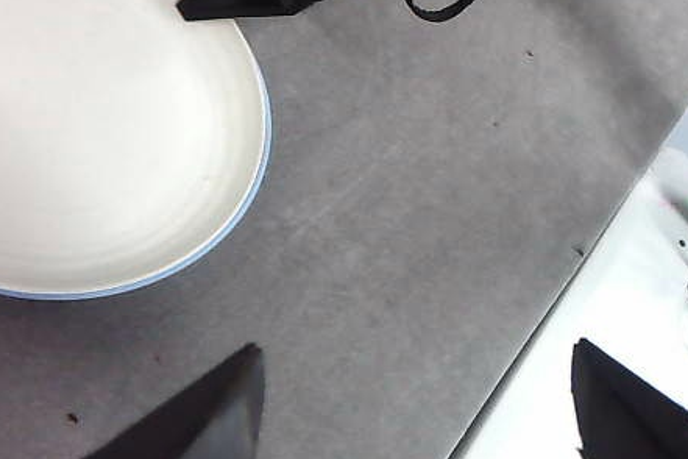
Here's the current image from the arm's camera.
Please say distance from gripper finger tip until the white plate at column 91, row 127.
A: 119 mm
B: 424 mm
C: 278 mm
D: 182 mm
C
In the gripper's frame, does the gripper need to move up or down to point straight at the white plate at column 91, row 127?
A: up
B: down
B
